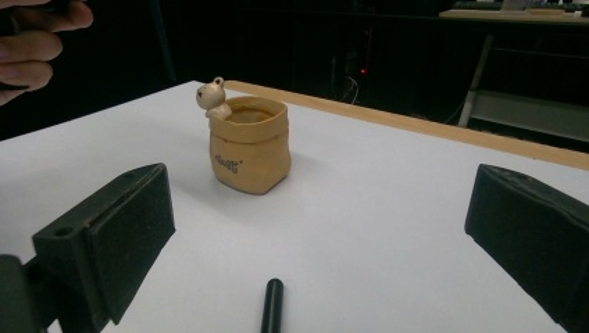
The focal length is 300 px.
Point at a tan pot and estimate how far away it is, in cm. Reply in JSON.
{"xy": [247, 146], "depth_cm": 27.0}
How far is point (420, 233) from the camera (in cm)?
24.8
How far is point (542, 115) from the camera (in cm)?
134.6
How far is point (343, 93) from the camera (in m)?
1.93
